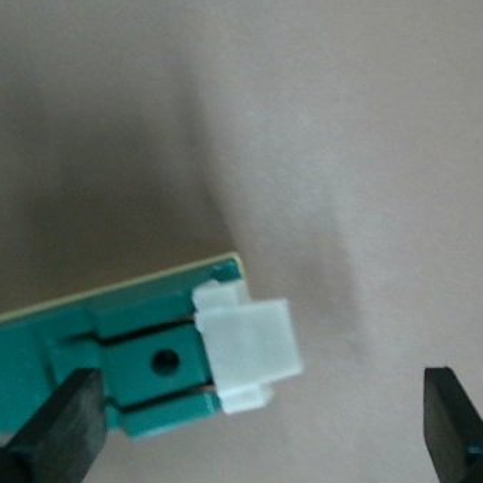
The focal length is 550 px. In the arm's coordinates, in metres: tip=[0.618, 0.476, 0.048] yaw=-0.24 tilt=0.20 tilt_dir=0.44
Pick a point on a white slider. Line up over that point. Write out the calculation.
White slider: pixel (247, 354)
Spot straight below the gripper: (264, 388)
Error right in the image ~ -0.005 m
Error up in the image ~ 0.011 m
Image right, in the arm's axes = (cos(yaw), sin(yaw)) = (cos(-0.24), sin(-0.24)) = (0.971, -0.238)
Image up, in the arm's axes = (-sin(yaw), cos(yaw)) = (0.238, 0.971)
Move = error right * image right + error up * image up = -0.005 * (0.971, -0.238) + 0.011 * (0.238, 0.971) = (-0.002, 0.012) m
Target = tip + move = (0.618, 0.476) + (-0.002, 0.012) = (0.616, 0.488) m
Distance to move = sqrt((-0.002)**2 + 0.012**2) = 0.012 m
Already lined up (within 0.02 m)? 0.012 < 0.02, so yes
